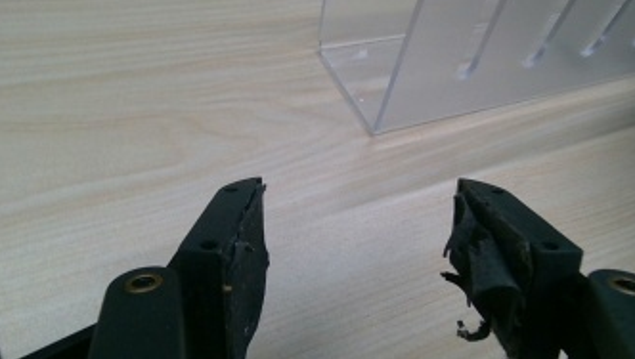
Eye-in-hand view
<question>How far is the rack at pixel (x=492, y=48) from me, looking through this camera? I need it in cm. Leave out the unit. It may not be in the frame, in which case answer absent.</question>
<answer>17.3</answer>
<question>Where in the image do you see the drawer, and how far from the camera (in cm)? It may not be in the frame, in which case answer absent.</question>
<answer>absent</answer>
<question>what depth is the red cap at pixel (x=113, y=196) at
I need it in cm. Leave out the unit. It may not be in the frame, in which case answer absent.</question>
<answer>absent</answer>
